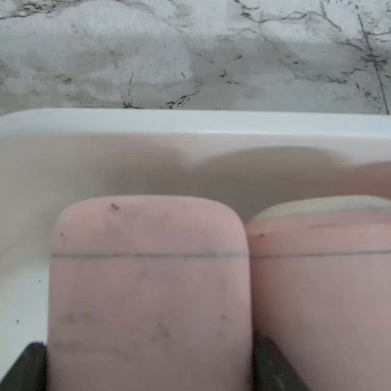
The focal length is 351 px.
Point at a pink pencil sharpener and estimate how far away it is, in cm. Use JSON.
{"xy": [148, 296], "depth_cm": 8.9}
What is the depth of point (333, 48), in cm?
21.0
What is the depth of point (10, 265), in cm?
15.7
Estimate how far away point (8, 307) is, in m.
0.154
